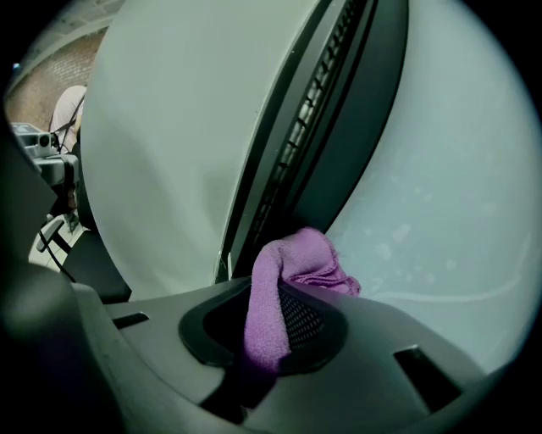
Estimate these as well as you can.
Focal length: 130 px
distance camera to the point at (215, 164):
16.5 cm.
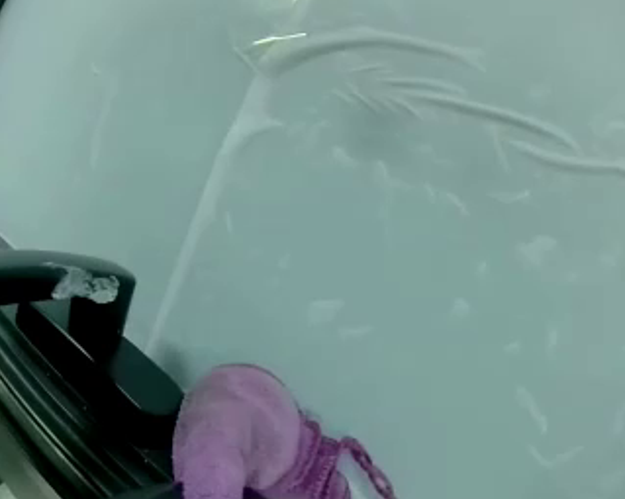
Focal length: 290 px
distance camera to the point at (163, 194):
14.9 cm.
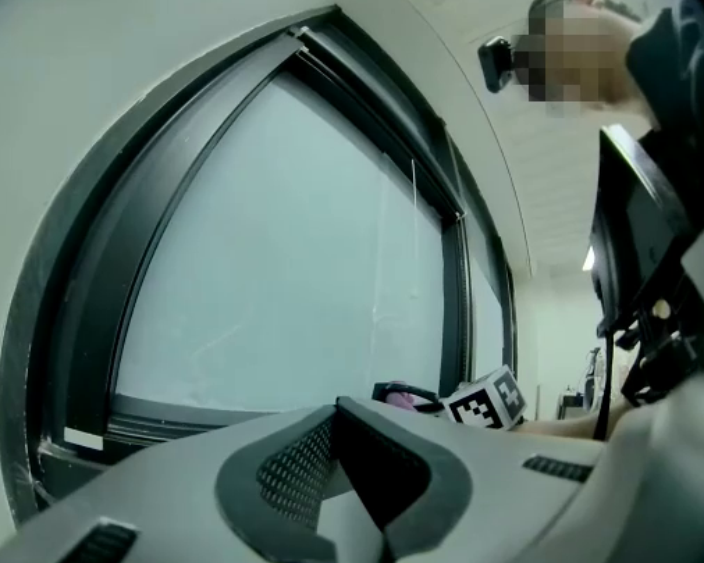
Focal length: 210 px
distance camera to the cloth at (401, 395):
32.9 cm.
